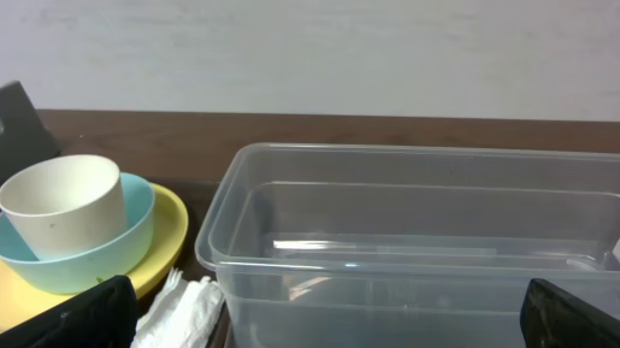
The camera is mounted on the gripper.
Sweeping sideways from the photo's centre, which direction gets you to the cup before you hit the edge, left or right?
left

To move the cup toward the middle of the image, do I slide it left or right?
right

